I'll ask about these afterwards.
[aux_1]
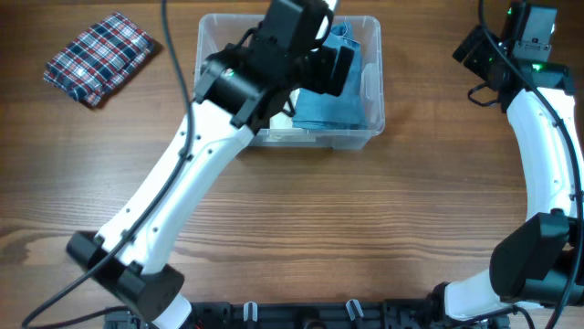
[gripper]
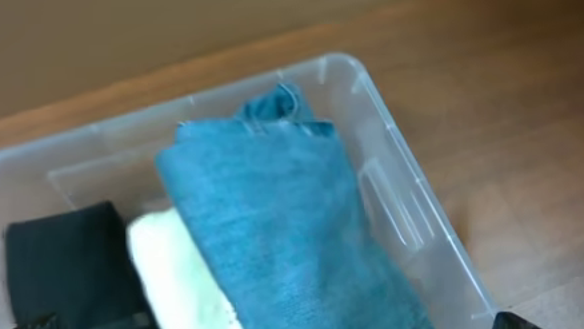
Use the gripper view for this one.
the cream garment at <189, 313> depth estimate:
34.9 centimetres
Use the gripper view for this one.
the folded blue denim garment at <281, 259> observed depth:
27.8 centimetres
